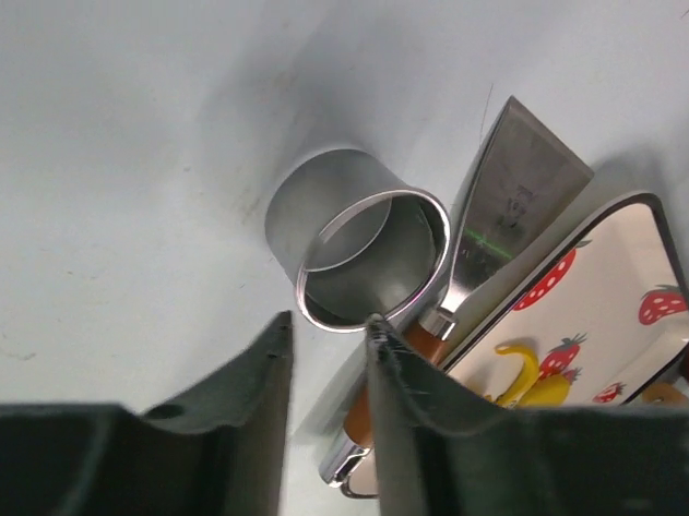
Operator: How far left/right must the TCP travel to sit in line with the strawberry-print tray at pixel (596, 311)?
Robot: 20.0 centimetres to the right.
